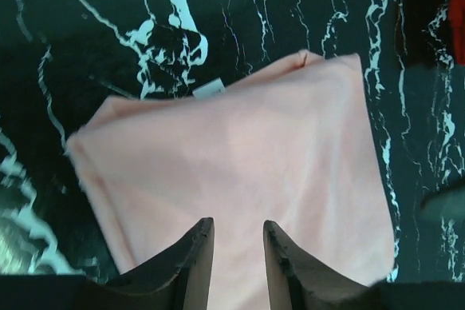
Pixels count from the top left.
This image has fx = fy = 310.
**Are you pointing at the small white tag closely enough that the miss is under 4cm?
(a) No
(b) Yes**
(b) Yes

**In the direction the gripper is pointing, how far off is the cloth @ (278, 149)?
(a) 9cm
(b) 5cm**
(a) 9cm

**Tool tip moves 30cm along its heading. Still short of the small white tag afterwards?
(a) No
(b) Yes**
(a) No

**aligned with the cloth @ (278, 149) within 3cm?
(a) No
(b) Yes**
(a) No

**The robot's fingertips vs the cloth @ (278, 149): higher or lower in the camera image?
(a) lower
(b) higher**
(a) lower

